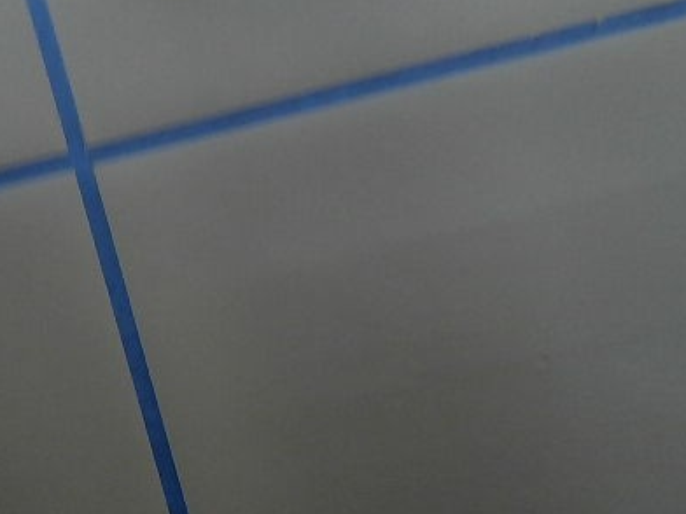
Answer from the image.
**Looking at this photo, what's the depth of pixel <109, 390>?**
43.9 centimeters.

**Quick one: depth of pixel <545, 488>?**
42.2 centimeters.

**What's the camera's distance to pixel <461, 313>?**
42.2 centimeters.

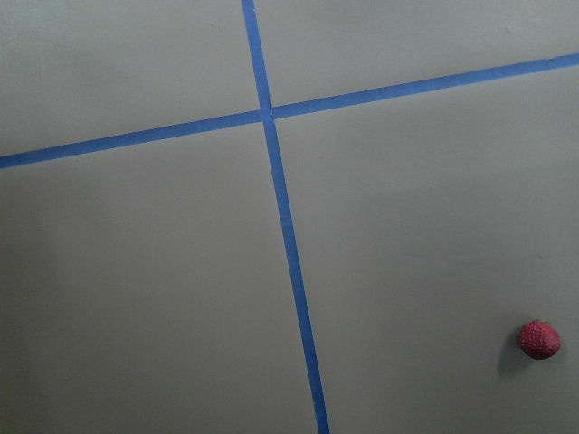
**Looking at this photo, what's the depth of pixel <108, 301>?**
36.0 centimeters.

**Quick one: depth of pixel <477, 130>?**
34.6 centimeters.

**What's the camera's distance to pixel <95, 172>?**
35.1 centimeters.

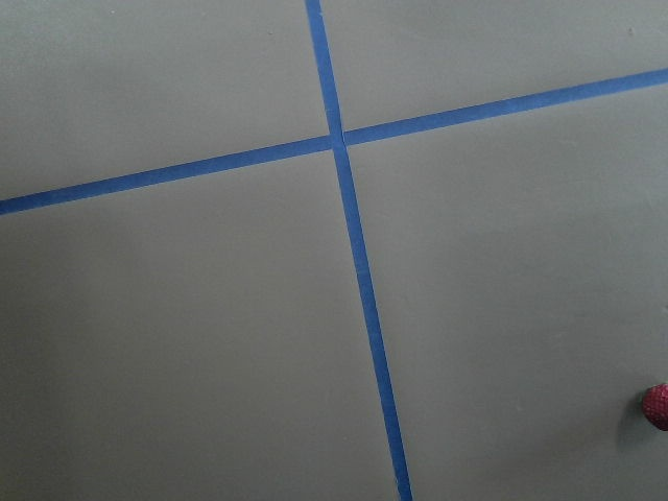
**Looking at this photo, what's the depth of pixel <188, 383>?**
35.3 centimeters.

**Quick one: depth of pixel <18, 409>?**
35.8 centimeters.

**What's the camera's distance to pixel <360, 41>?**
32.5 centimeters.

